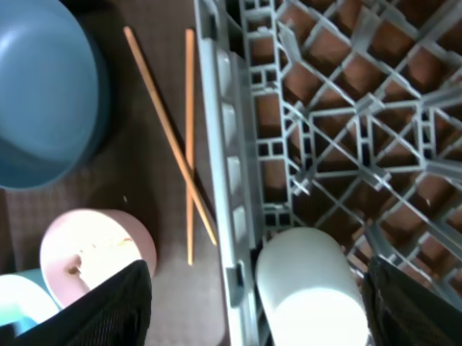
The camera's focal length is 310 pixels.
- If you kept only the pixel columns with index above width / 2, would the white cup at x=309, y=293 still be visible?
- yes
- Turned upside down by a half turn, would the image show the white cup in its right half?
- no
